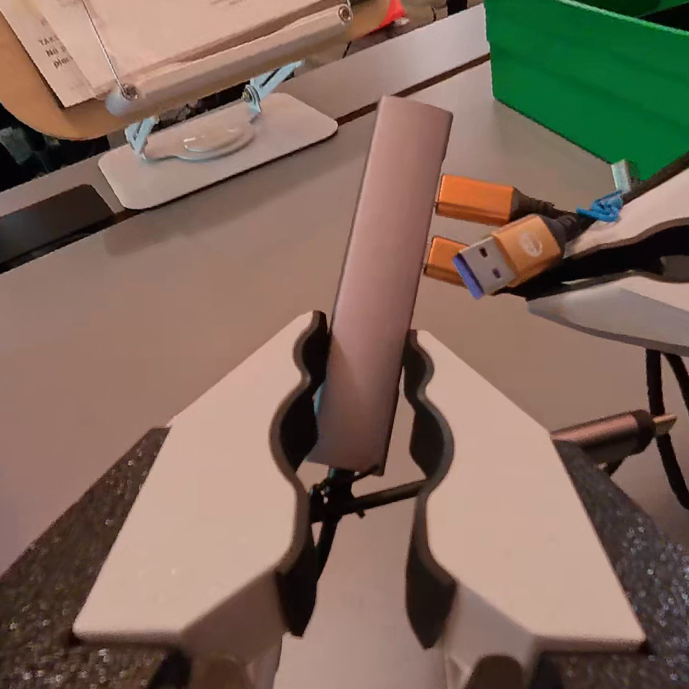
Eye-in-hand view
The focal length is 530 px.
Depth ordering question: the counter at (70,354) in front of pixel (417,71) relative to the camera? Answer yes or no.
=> yes
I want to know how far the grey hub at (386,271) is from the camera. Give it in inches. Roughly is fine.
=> ~6 in
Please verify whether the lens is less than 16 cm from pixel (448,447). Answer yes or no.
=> yes
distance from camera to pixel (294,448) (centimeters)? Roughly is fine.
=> ~10 cm
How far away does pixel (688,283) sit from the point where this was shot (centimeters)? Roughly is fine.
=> ~13 cm
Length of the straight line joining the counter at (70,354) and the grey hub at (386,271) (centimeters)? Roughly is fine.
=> ~30 cm
